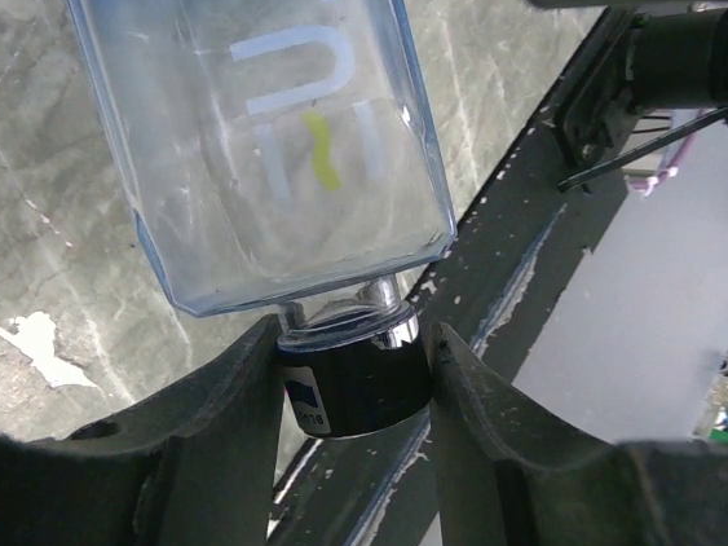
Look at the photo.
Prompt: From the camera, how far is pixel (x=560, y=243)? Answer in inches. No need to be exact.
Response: roughly 15 inches

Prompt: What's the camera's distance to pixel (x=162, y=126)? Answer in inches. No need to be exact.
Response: roughly 4 inches

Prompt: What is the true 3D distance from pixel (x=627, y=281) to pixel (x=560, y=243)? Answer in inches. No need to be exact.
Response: roughly 5 inches

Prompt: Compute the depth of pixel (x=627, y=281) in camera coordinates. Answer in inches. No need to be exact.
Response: roughly 18 inches

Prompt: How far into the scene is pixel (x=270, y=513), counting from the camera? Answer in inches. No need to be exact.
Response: roughly 4 inches

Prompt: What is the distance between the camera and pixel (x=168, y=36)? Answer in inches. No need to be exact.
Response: roughly 4 inches

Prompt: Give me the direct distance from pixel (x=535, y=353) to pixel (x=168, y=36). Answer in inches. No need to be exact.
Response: roughly 13 inches

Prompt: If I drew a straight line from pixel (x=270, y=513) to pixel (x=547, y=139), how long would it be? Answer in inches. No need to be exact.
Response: roughly 12 inches

